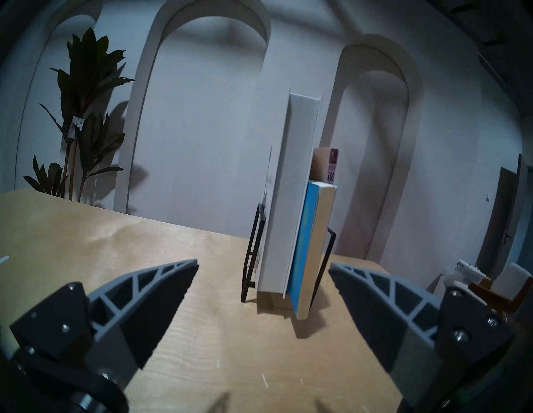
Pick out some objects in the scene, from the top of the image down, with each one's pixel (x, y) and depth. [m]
1. green potted plant: [93, 70]; 0.872 m
2. brown book: [324, 162]; 0.267 m
3. blue book: [319, 198]; 0.212 m

